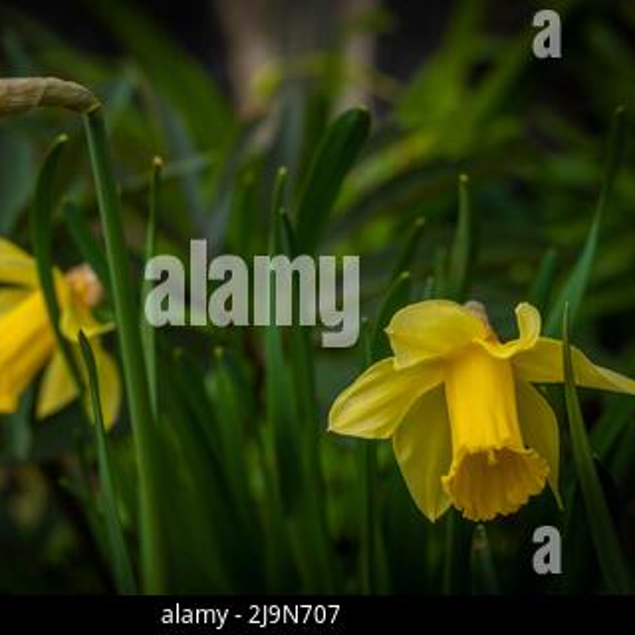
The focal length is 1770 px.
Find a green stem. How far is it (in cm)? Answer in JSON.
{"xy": [127, 352], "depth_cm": 46.5}
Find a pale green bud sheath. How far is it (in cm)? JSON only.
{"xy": [4, 98], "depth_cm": 43.1}
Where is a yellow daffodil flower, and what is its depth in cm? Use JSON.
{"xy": [469, 407], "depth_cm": 43.9}
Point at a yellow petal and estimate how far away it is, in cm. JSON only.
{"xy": [582, 370], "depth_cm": 44.9}
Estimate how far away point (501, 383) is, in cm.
44.2
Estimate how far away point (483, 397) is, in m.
0.44
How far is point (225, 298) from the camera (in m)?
0.55
